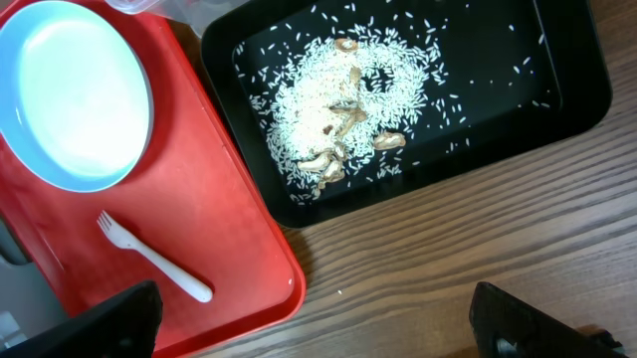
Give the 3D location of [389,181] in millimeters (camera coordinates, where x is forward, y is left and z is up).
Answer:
(296, -68, -3)

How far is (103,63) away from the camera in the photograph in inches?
12.62

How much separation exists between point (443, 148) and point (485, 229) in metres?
0.085

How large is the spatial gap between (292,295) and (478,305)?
0.900 feet

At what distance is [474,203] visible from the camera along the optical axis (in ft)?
0.956

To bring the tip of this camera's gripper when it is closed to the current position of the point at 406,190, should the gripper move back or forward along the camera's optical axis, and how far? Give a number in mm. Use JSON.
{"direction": "forward", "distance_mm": 181}

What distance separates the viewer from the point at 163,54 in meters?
0.313

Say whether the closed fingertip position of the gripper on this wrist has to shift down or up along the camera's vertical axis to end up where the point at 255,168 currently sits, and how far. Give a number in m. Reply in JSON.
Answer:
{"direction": "up", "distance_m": 0.044}

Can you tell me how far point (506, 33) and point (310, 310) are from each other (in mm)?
316

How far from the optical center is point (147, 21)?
12.15 inches

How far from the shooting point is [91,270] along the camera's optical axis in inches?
15.17

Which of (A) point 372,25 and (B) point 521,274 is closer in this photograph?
(A) point 372,25

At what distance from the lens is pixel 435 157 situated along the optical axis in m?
0.287

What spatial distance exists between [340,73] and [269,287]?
231 millimetres

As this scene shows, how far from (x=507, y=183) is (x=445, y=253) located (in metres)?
0.084

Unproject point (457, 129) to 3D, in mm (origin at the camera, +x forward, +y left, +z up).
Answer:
(279, -123, 42)

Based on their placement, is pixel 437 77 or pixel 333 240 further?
pixel 333 240

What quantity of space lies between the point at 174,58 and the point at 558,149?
14.05 inches

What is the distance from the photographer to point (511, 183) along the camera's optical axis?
0.926 feet

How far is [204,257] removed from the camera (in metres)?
0.352

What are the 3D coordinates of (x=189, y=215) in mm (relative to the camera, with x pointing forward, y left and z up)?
(344, 134, -40)

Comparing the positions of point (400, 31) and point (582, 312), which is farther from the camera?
point (582, 312)

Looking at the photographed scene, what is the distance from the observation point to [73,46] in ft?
1.054

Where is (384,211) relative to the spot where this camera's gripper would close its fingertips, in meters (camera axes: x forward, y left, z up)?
(0.213, -0.066, 0.003)

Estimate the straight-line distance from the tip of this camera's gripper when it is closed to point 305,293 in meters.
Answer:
0.246
